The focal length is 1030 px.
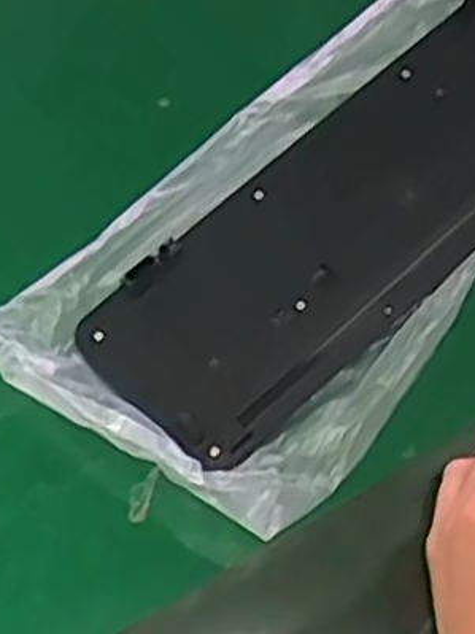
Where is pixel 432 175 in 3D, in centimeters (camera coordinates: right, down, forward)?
(10.2, -7.2, 56.1)

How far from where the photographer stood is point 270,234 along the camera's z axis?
1.771 feet

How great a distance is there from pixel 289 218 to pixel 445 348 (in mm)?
106

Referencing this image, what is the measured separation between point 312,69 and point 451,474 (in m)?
0.239

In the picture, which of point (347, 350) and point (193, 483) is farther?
point (347, 350)

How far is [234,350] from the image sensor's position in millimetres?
515

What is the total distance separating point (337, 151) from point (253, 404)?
14.3 cm

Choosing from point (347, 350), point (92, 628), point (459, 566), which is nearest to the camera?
point (459, 566)

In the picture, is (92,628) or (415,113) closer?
(92,628)

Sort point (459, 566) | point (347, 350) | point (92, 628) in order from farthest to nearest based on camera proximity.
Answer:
point (347, 350)
point (92, 628)
point (459, 566)

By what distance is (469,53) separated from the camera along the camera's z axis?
58.2 cm

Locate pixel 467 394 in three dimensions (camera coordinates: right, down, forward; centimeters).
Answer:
(12.1, 4.2, 55.1)

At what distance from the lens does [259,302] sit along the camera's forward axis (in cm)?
52.6

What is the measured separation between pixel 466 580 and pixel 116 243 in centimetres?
24.7

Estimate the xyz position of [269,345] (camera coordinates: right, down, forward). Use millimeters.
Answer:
(16, 15, 517)

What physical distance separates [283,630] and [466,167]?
0.263m

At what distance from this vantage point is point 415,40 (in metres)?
0.617

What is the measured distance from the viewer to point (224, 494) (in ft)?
1.445

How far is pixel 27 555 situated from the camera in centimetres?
47.8

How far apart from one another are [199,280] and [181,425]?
0.082 meters

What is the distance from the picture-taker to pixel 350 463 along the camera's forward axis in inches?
19.55

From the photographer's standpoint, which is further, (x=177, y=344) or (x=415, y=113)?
(x=415, y=113)

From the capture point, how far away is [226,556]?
52.5 centimetres
